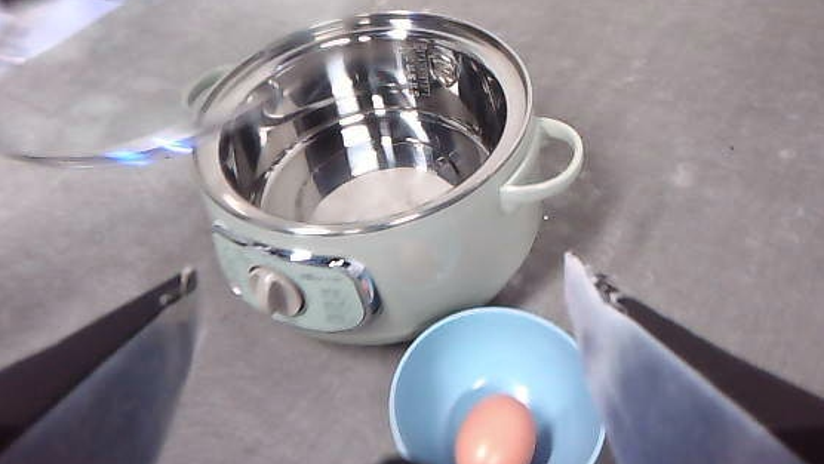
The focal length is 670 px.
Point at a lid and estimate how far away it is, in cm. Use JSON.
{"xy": [178, 27], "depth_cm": 84.6}
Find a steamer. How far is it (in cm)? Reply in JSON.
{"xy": [378, 177], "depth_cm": 56.6}
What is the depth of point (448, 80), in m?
0.518
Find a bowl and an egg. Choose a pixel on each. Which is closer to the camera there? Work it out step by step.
Bowl: pixel (455, 360), depth ≈ 42.0 cm
Egg: pixel (495, 443), depth ≈ 37.6 cm
Compare the depths: 37.6 < 42.0
Closer: egg
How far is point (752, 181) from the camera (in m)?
0.526
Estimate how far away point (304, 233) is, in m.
0.383
